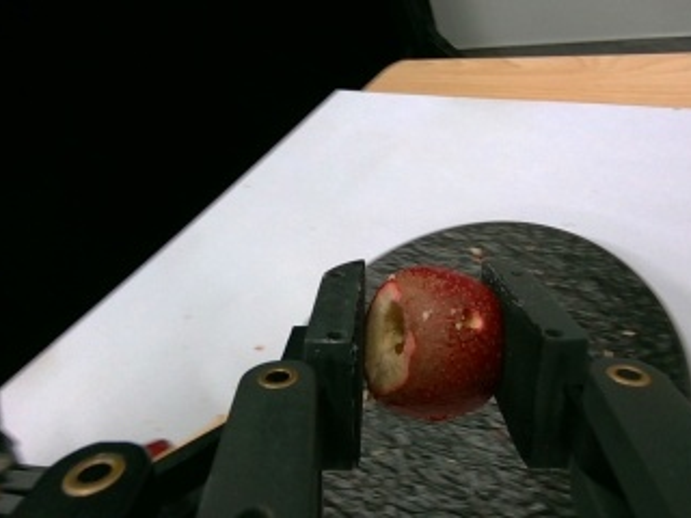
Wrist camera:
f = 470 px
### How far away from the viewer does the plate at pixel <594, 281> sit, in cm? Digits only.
22

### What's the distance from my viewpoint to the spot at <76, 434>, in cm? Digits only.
39

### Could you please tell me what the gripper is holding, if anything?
A red, apple-like fruit

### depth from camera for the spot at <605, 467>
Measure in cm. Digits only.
6

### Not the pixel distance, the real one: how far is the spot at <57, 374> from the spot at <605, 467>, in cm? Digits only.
53

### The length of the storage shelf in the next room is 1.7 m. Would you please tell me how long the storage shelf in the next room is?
The storage shelf in the next room is 1.7 m long.

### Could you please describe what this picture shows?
A black two-fingered gripper holds a red, apple-like fruit with a pale damaged patch above a dark, speckled round surface on a white sheet.

